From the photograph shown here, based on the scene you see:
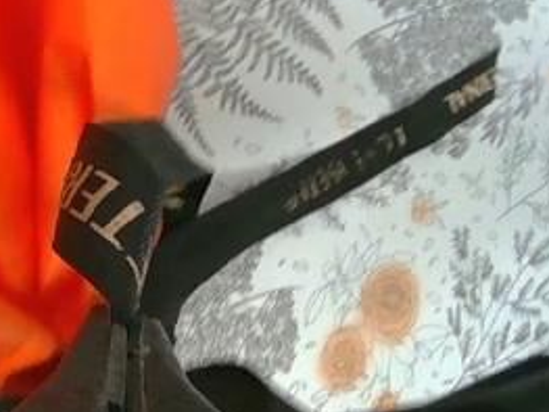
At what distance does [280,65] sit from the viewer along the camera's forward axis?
0.40 meters

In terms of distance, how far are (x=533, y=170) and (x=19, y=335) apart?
1.150 feet

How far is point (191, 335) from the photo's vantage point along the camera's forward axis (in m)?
0.35

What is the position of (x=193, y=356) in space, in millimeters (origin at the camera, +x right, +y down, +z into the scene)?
(-35, 65, 353)

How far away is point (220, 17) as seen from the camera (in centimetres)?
37.7

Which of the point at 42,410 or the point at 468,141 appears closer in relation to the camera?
the point at 42,410

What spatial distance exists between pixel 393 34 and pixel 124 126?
305mm

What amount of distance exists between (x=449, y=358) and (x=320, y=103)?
0.15m

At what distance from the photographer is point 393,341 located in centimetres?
42.5

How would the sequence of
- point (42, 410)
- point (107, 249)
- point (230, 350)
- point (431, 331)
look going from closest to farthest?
point (42, 410), point (107, 249), point (230, 350), point (431, 331)

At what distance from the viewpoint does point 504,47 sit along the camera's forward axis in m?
0.50

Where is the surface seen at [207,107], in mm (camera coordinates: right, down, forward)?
(-30, -44, 369)

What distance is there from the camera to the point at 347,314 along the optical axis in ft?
1.34

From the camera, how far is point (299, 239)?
0.39 meters

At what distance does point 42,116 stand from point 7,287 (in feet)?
0.18

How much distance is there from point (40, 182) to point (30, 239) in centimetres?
1.9

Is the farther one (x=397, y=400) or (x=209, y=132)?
(x=397, y=400)

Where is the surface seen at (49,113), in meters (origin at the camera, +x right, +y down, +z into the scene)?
(-0.071, -0.029, 0.251)

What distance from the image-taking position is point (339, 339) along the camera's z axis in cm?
40.4

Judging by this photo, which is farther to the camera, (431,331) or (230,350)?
(431,331)

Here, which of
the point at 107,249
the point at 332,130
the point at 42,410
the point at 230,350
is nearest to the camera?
the point at 42,410

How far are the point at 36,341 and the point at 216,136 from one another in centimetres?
15.4

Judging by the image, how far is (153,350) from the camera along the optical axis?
0.392 feet
